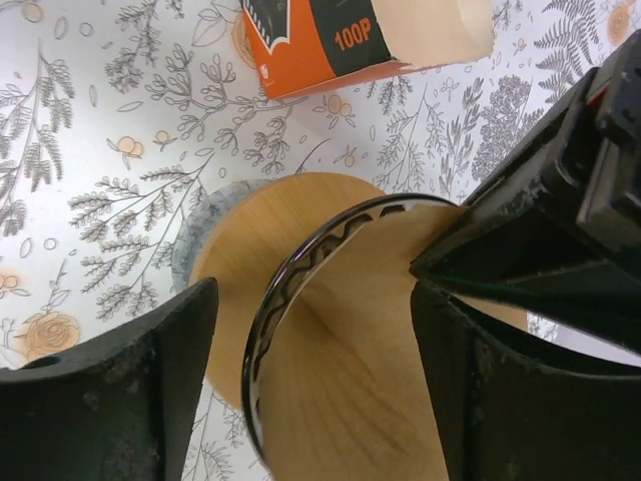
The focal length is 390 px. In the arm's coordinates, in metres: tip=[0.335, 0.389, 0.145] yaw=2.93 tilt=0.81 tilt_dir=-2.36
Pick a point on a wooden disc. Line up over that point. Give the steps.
Wooden disc: pixel (267, 225)
Where the gripper would land: (214, 229)
Offset right in the image ≈ -0.005 m, after correcting for the viewing angle (in raw pixels, the point is right of the landing spot)
Offset up in the image ≈ 0.019 m
Image right, in the arm's axes = (cos(yaw), sin(yaw)) = (cos(2.93), sin(2.93)) = (-0.978, 0.210)
Image up, in the arm's axes = (-sin(yaw), cos(yaw)) = (-0.210, -0.978)
Move = offset right * image right + offset up * image up = -0.005 * (-0.978, 0.210) + 0.019 * (-0.210, -0.978) = (0.001, -0.020) m
Target = tip + move = (0.335, 0.389) + (0.001, -0.020) = (0.336, 0.369) m
Distance to move = sqrt(0.001^2 + (-0.020)^2) = 0.02002 m
Already lined up (within 0.02 m)? 0.02002 >= 0.02, so no
